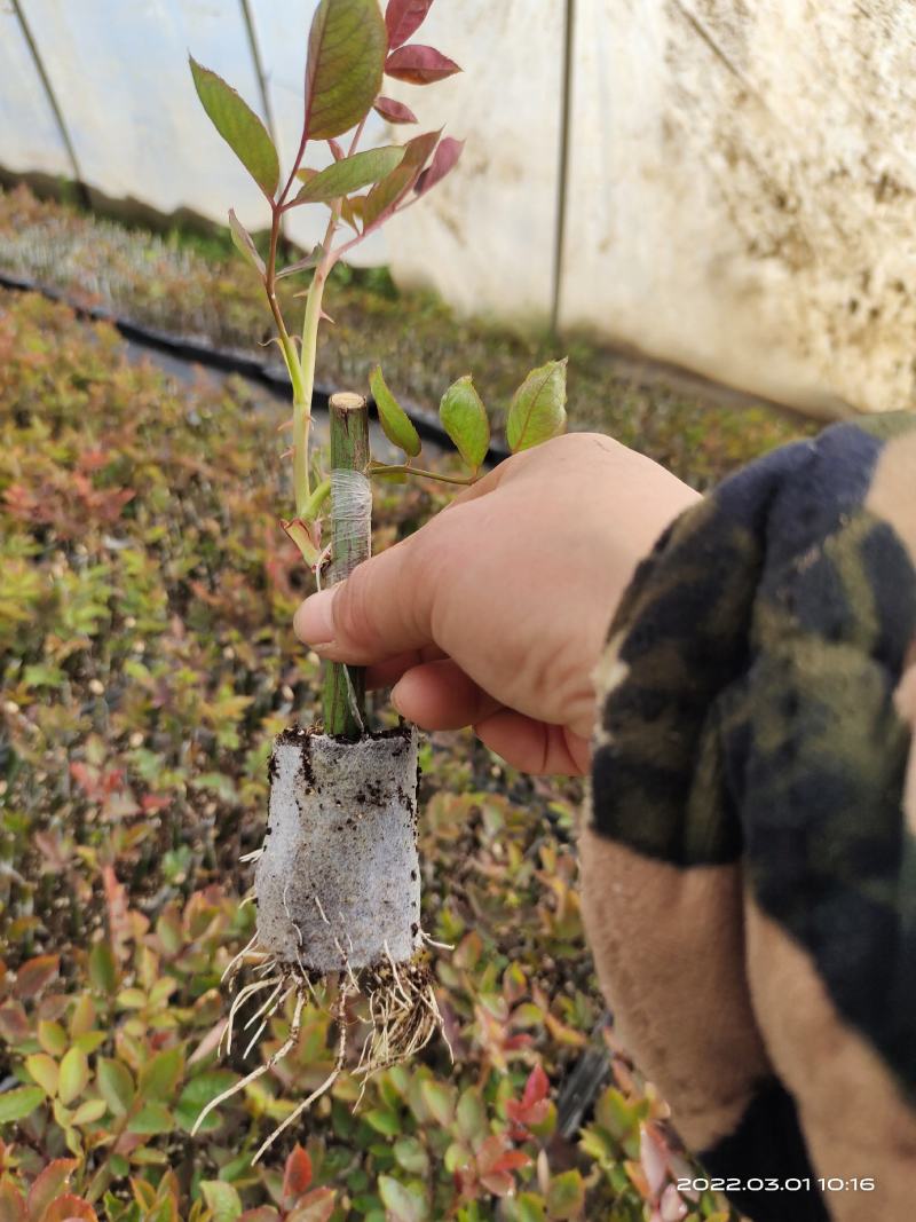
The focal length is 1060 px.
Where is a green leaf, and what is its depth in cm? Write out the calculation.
Position in the image: (238, 127)
Edge pixels: (190, 56), (276, 188)
Apparent size = sqrt((276 - 190)**2 + (188 - 56)**2) = 158 px
Physical size ~ 3.0 cm
Depth = focal length * physical size / apparent size = 1060 * 3.0 / 158 = 20.1 cm
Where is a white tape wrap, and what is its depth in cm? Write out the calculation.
Position in the image: (349, 522)
Edge pixels: (347, 576), (353, 471)
Apparent size = sqrt((353 - 347)**2 + (576 - 471)**2) = 105 px
Physical size ~ 2.4 cm
Depth = focal length * physical size / apparent size = 1060 * 2.4 / 105 = 24.2 cm
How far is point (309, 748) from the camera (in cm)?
25.2
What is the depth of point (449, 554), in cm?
22.2
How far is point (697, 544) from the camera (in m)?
0.167
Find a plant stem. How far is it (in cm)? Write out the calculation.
Position in the image: (346, 557)
Edge pixels: (344, 734), (348, 395)
Apparent size = sqrt((348 - 344)**2 + (734 - 395)**2) = 339 px
Physical size ~ 7.9 cm
Depth = focal length * physical size / apparent size = 1060 * 7.9 / 339 = 24.7 cm
